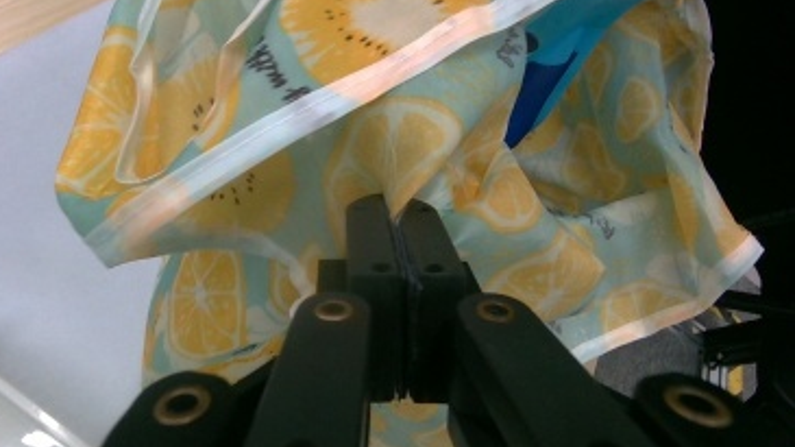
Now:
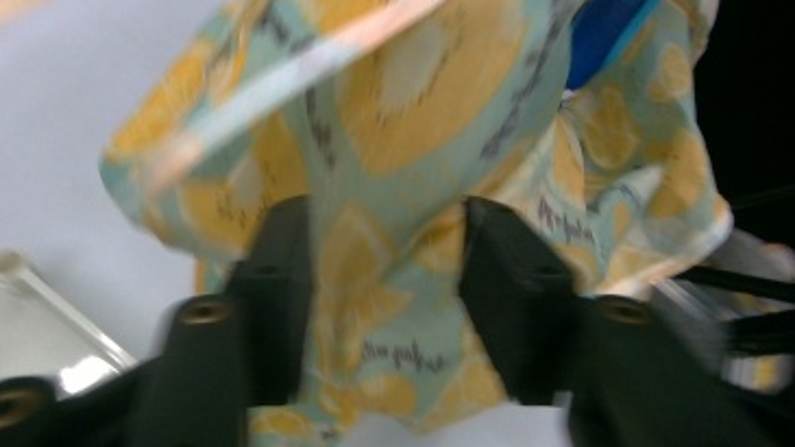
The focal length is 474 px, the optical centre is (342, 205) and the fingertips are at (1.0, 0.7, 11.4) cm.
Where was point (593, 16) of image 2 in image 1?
[525, 80]
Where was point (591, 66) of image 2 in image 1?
[526, 123]
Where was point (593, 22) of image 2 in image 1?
[523, 87]
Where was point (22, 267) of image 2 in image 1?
out of view
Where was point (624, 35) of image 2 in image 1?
[552, 95]
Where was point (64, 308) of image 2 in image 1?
[1, 387]
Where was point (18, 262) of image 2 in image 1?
out of view
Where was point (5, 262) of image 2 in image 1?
out of view
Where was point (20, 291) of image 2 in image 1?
out of view
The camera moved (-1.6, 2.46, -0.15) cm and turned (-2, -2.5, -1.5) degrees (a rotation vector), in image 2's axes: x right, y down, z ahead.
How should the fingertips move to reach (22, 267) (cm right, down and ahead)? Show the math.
In image 1: out of view, so can't triangulate
Depth ≈ 23.4 cm
Right of the camera = (x - centre x) * depth / focal length = (22 - 342) * 23.4 / 474 = -15.8 cm
Down from the camera = (y - centre y) * depth / focal length = (267 - 205) * 23.4 / 474 = 3.1 cm
Offset = (right, down, depth) - fingertips = (-15.8, 3.1, 23.4) - (1.0, 0.7, 11.4) = (-16.8, 2.4, 12.0) cm
Between the fingers? no
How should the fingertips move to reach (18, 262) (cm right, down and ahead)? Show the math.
In image 1: out of view, so can't triangulate
Depth ≈ 23.5 cm
Right of the camera ≈ -16.2 cm
Down from the camera ≈ 2.9 cm
Offset = (right, down, depth) - fingertips = (-16.2, 2.9, 23.5) - (1.0, 0.7, 11.4) = (-17.2, 2.2, 12.1) cm
Between the fingers? no
